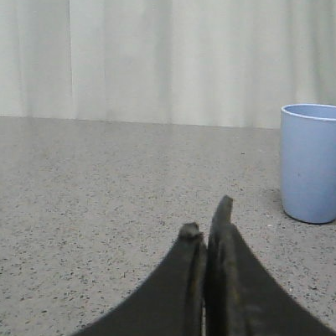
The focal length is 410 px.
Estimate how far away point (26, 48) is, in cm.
72.9
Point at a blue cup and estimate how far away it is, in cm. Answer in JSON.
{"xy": [320, 162], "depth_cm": 37.1}
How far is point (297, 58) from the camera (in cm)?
76.8
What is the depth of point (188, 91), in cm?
78.0
